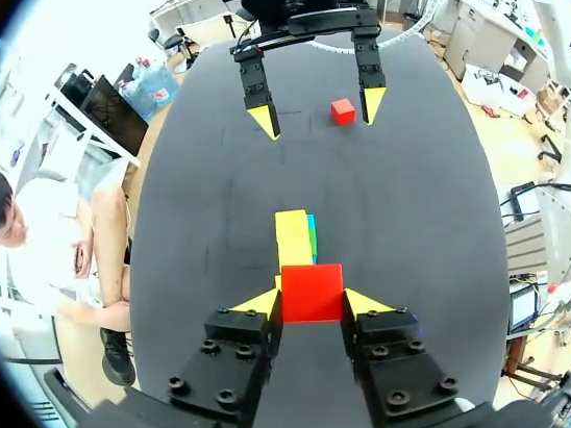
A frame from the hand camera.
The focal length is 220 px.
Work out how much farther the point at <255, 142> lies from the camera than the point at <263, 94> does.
18.2 cm.
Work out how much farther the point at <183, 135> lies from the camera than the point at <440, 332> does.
18.3 cm.
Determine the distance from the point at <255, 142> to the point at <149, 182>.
23.9 cm.
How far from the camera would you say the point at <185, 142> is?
39.7 cm.
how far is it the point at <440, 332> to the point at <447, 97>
45.6 cm.
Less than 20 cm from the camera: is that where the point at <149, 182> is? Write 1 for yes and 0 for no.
0
